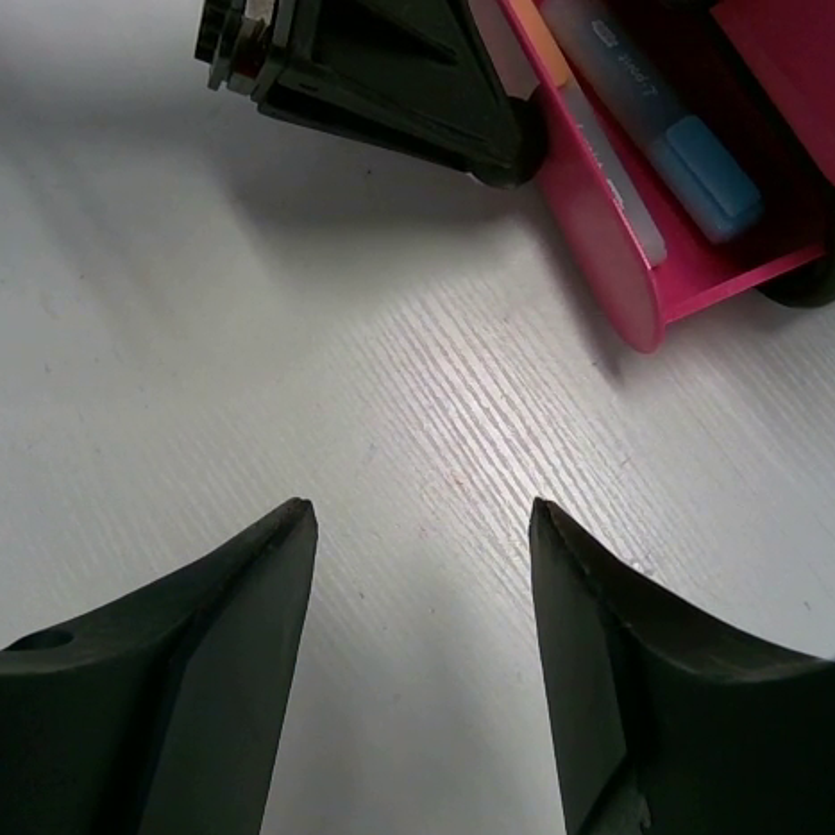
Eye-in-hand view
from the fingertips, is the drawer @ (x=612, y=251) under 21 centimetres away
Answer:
Yes
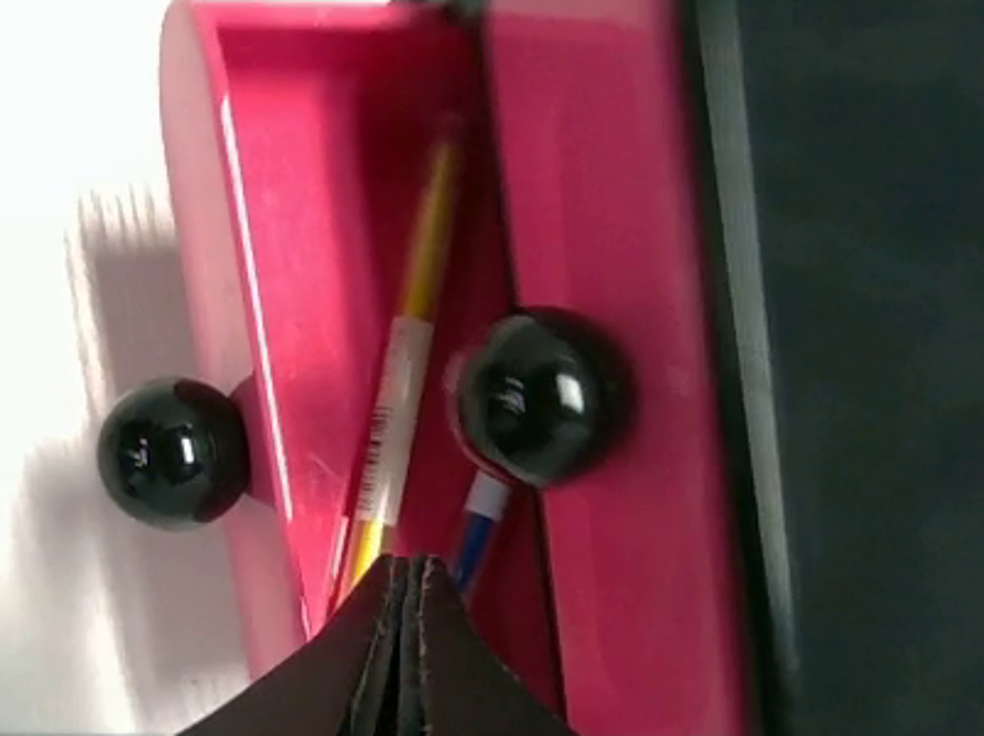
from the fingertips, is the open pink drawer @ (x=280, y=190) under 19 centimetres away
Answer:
Yes
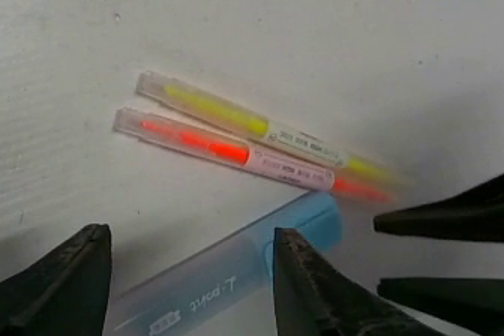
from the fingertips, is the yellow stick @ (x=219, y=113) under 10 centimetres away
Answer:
Yes
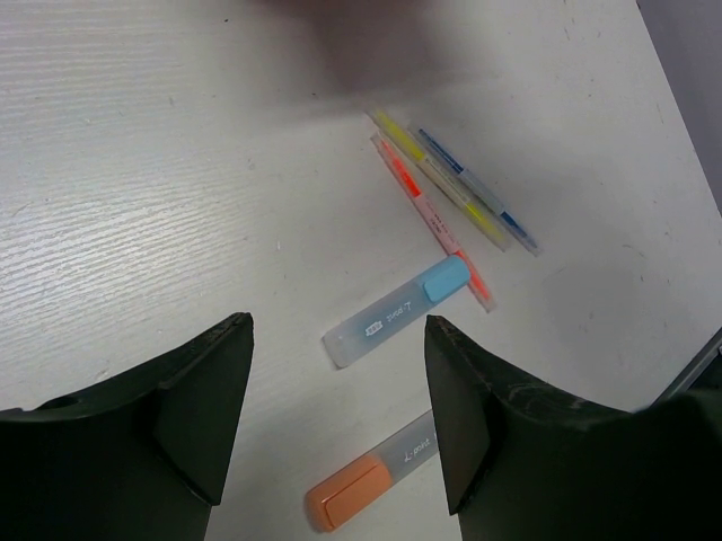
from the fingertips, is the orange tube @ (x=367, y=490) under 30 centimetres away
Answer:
Yes
